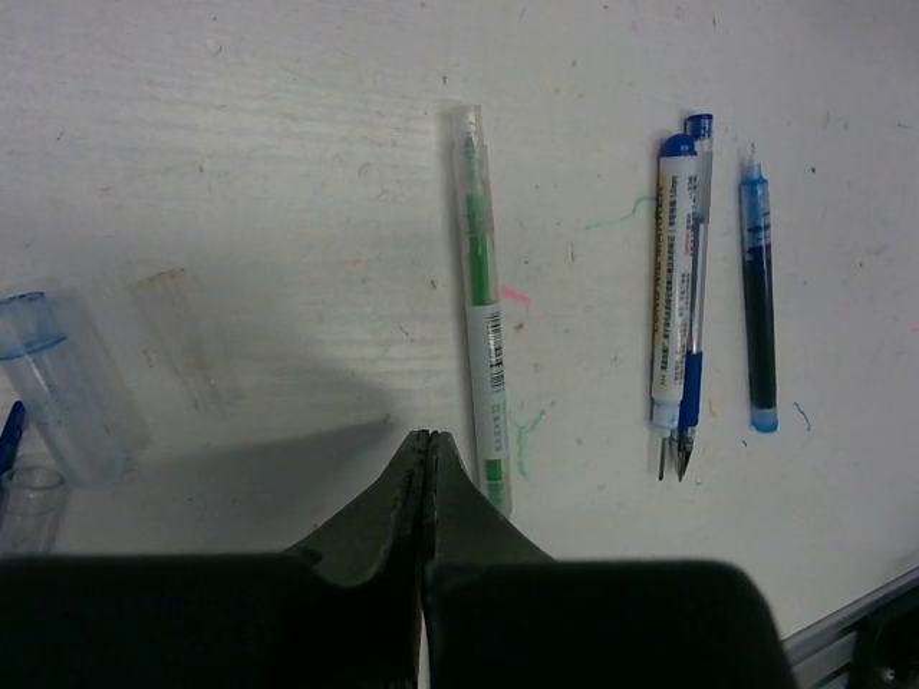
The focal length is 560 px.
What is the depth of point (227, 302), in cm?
13.2
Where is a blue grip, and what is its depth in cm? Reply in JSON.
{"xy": [694, 359], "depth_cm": 20.8}
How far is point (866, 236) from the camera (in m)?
0.27
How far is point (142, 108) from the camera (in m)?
0.12
